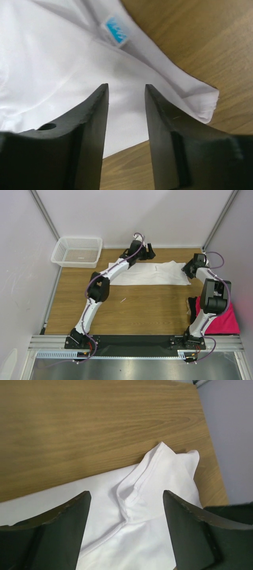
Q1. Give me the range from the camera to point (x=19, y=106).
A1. 0.256 m

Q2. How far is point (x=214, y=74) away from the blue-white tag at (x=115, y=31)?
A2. 0.091 m

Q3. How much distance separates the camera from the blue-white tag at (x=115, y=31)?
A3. 0.160 m

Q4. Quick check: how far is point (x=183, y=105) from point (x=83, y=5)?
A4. 0.123 m

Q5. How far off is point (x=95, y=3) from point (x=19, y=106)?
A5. 0.186 m

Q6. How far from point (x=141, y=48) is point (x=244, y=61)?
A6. 0.080 m

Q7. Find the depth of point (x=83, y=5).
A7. 0.158 m

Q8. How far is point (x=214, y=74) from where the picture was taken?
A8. 0.146 m

